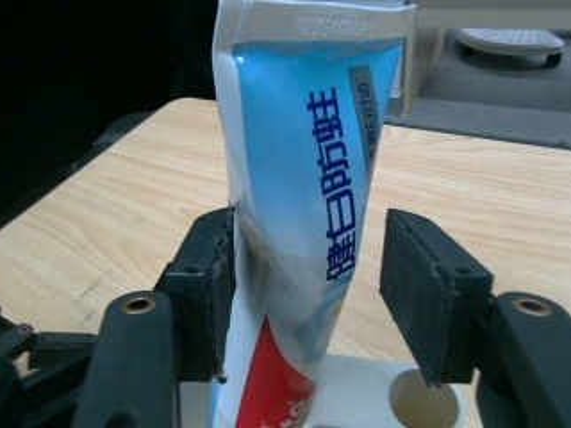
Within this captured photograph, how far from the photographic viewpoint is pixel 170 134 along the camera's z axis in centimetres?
45.2

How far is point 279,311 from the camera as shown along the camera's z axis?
0.085 meters

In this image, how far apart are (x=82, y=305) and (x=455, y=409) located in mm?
264

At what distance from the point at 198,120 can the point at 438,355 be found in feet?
1.430

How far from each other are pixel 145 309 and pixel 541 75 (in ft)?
6.203

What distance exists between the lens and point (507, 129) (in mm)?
1337

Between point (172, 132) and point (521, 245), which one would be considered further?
point (172, 132)

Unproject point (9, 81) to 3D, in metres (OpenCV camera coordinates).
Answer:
(-0.859, -0.415, 1.177)

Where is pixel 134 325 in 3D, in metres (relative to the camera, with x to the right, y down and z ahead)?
(-0.024, 0.018, 0.060)

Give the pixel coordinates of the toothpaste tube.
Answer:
[300, 205]

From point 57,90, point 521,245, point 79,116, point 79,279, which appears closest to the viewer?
point 521,245

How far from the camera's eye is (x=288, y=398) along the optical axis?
0.100 m

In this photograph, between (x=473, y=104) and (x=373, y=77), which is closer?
(x=373, y=77)

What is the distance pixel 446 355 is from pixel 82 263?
0.315 meters

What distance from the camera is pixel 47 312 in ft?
0.937

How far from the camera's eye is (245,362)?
0.093 metres

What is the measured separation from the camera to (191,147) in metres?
0.423

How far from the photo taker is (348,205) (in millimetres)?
78
